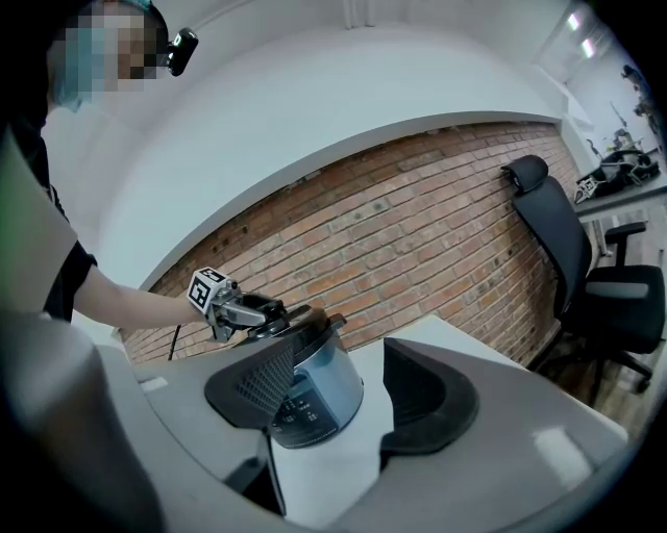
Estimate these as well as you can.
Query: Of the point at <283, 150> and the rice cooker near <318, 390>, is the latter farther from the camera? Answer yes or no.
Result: No.
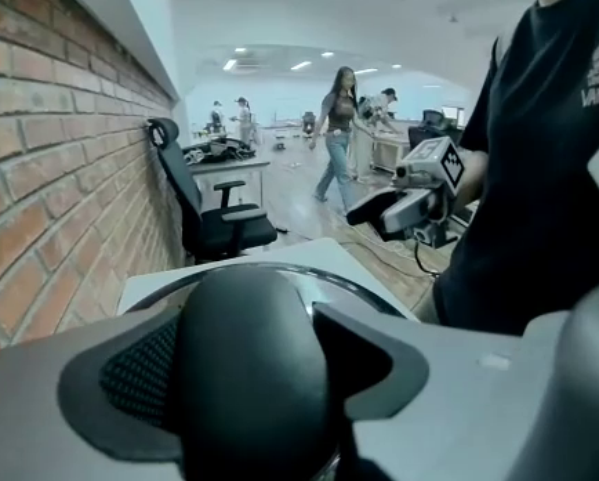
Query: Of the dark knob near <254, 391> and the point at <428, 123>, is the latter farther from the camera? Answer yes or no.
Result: Yes.
